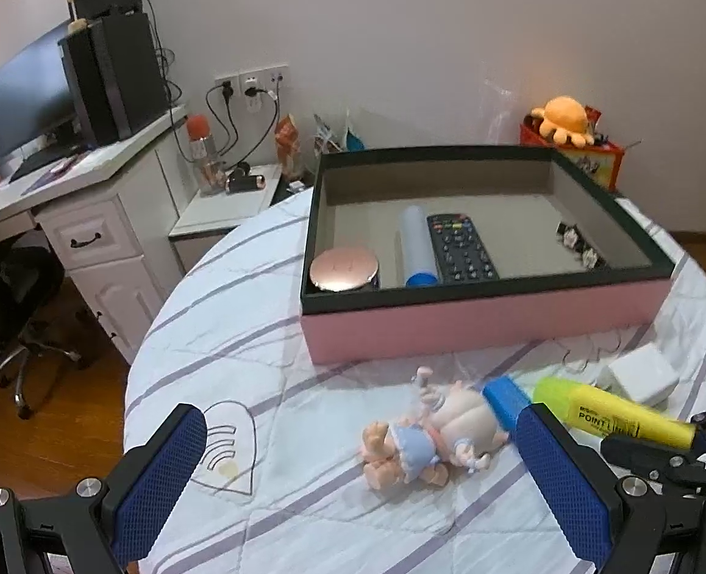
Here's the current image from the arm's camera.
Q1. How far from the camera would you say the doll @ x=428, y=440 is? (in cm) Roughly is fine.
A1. roughly 18 cm

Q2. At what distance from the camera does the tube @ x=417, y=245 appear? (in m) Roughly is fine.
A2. roughly 0.30 m

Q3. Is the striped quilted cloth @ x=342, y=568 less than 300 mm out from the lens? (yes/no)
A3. yes

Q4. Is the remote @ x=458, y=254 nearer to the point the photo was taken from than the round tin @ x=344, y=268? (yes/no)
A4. no

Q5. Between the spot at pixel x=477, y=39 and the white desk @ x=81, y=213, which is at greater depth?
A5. the spot at pixel x=477, y=39

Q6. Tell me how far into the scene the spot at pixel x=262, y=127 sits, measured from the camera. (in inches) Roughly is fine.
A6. roughly 46 in

